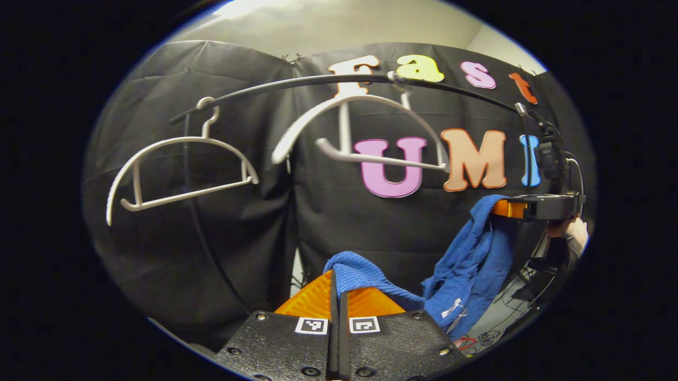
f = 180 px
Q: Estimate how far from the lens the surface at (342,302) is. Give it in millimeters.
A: 82mm
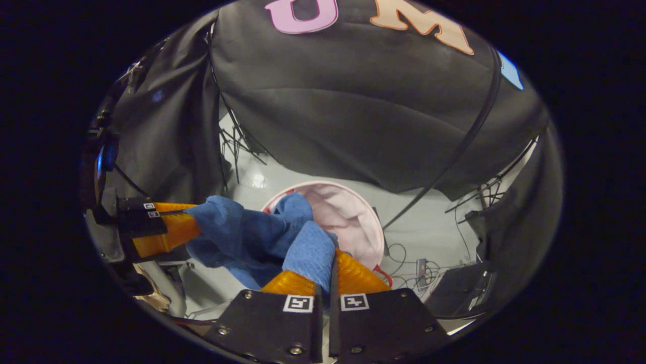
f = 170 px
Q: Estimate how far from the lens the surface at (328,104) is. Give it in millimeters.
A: 552mm
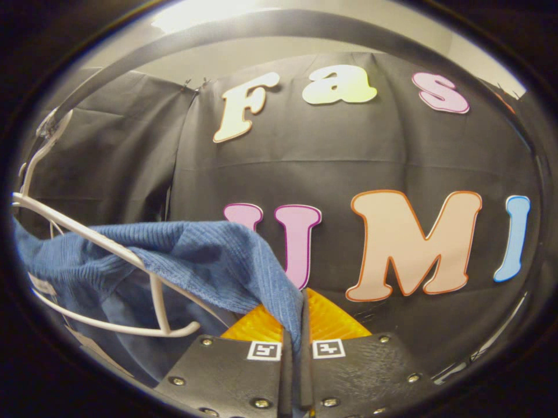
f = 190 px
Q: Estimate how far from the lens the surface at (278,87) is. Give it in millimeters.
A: 555mm
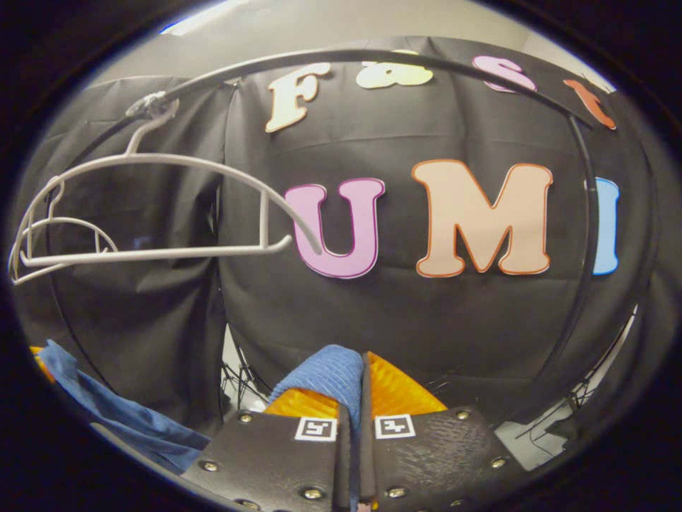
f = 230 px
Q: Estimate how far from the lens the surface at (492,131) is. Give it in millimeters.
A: 387mm
